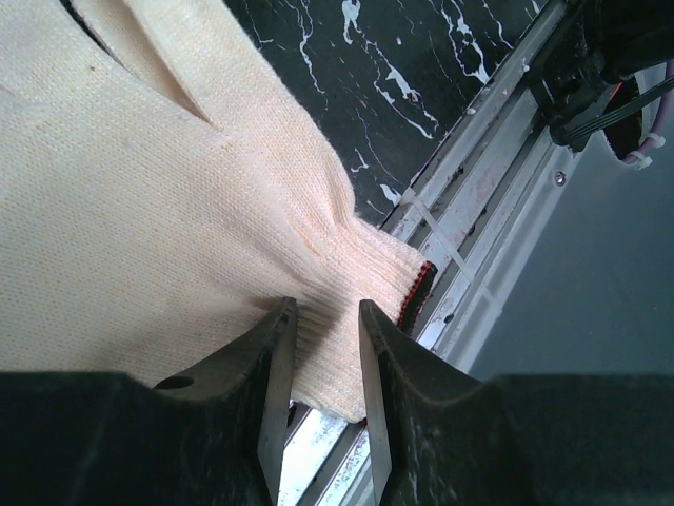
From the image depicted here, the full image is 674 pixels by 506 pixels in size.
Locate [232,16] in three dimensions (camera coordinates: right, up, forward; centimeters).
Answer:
(-3.3, 8.3, 14.1)

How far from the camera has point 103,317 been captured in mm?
125

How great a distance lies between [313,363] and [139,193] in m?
0.087

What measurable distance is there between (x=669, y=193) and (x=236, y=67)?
1.411ft

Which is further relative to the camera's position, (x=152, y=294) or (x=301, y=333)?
(x=301, y=333)

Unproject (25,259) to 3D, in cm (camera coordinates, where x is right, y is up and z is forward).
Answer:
(-8.5, -0.1, 11.4)

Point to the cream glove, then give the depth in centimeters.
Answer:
(158, 190), 13.1 centimeters

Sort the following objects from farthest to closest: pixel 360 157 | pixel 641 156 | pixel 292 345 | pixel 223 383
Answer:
pixel 641 156
pixel 360 157
pixel 292 345
pixel 223 383

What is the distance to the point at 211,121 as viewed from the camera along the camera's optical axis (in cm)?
13.8

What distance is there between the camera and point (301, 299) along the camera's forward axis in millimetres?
156

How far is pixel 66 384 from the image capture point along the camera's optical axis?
3.3 cm

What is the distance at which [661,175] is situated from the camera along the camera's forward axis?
37.7 cm

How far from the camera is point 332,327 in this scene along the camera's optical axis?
162 mm

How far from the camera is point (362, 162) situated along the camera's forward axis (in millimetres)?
189

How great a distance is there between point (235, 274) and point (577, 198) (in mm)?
261

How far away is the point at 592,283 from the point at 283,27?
0.277m

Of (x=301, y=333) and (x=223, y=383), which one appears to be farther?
(x=301, y=333)

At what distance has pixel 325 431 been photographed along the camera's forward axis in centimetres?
17.5
